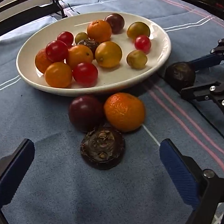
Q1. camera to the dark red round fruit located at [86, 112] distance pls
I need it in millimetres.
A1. 150 mm

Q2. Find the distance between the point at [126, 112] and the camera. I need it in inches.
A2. 5.8 in

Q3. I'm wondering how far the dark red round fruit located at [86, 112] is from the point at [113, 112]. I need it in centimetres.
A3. 2.6 cm

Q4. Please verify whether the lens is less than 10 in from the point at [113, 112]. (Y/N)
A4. Y

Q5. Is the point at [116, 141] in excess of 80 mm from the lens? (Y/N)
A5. Y

